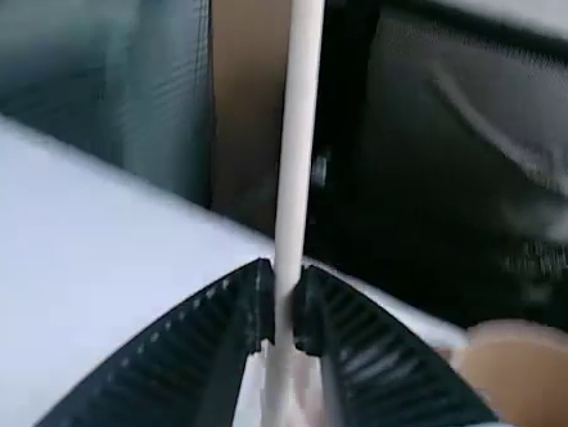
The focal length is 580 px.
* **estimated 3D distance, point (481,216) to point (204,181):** 91.2 cm.
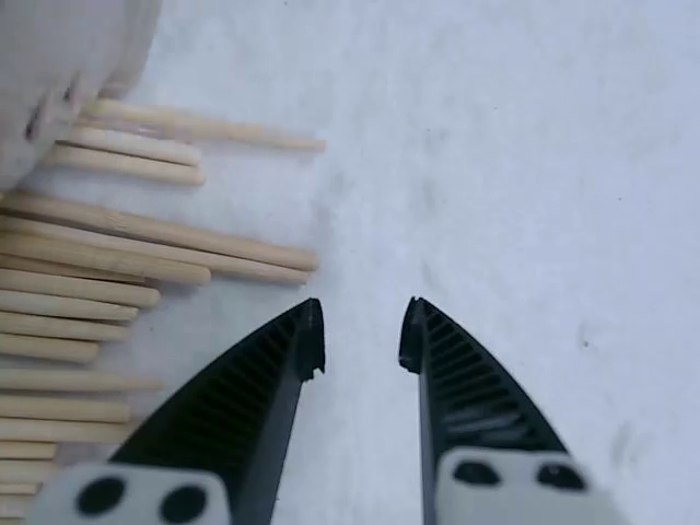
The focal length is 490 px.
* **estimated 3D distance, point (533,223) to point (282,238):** 9.3 cm.
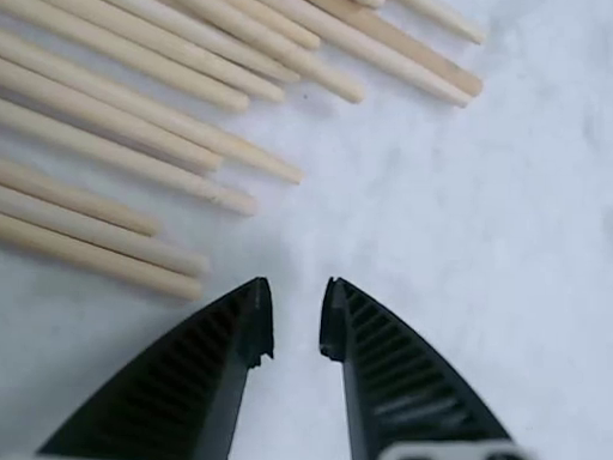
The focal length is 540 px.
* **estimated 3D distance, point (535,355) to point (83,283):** 13.5 cm.
